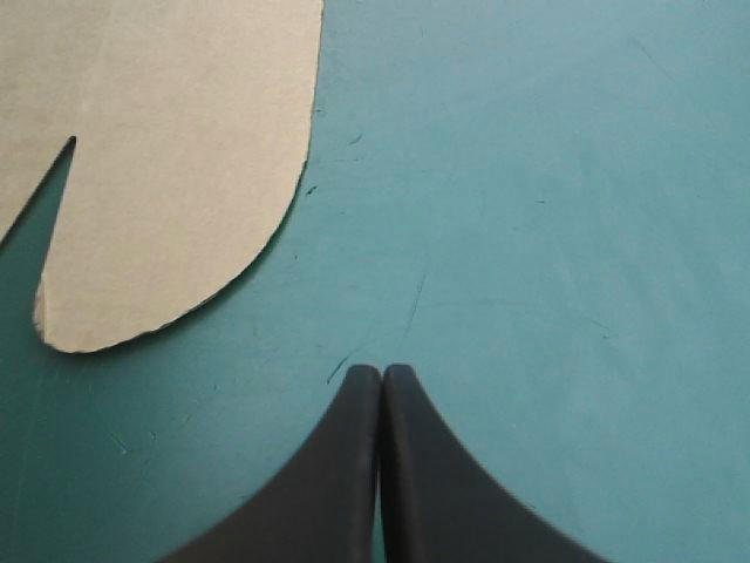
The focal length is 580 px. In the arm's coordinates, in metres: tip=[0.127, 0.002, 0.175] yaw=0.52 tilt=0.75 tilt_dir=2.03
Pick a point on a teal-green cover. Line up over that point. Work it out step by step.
Teal-green cover: pixel (563, 211)
Where the gripper would land: (359, 441)
Error right in the image ≈ 0.088 m
Error up in the image ≈ 0.099 m
Image right, in the arm's axes = (cos(yaw), sin(yaw)) = (cos(0.52), sin(0.52)) = (0.868, 0.497)
Image up, in the arm's axes = (-sin(yaw), cos(yaw)) = (-0.497, 0.868)
Move = error right × image right + error up × image up = 0.088 × (0.868, 0.497) + 0.099 × (-0.497, 0.868) = (0.027, 0.130) m
Target = tip + move = (0.127, 0.002) + (0.027, 0.130) = (0.154, 0.132) m
Length of the move = √(0.027² + 0.130²) = 0.133 m
Lined up before moving (within 0.02 m)? 0.133 ≥ 0.02, so no
